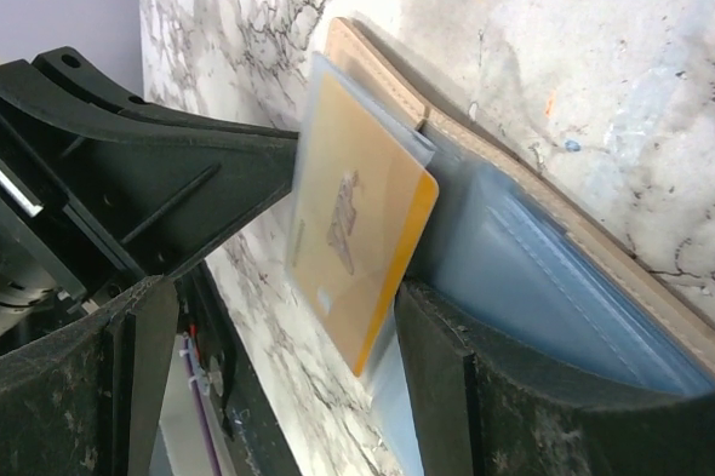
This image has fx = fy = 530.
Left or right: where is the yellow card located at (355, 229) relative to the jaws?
Right for the yellow card located at (355, 229).
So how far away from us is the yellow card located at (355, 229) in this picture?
Close to 0.159 m.
